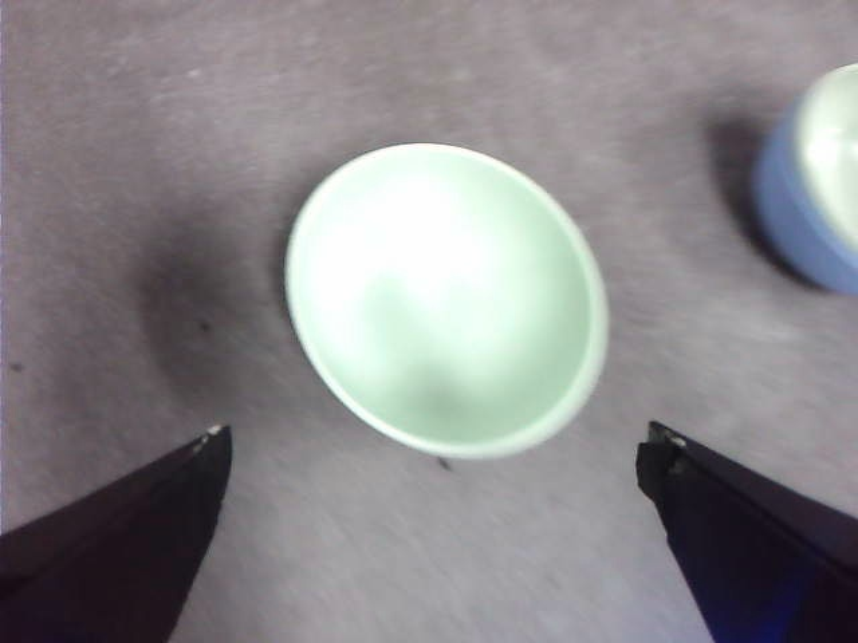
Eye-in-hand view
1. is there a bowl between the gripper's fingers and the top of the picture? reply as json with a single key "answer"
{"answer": "yes"}
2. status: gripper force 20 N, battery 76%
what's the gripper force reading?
20 N
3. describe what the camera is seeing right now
a pale green bowl sits empty near the middle of a greyish-brown surface, with part of a blue container with a pale inside cut off at the right edge. two dark gripper fingers poke in from the bottom corners.
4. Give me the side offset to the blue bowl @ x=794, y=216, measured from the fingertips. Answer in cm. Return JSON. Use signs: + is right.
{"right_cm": 20}
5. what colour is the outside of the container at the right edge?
the outside of it is blue.
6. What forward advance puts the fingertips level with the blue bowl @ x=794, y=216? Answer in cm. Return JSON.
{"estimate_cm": 23}
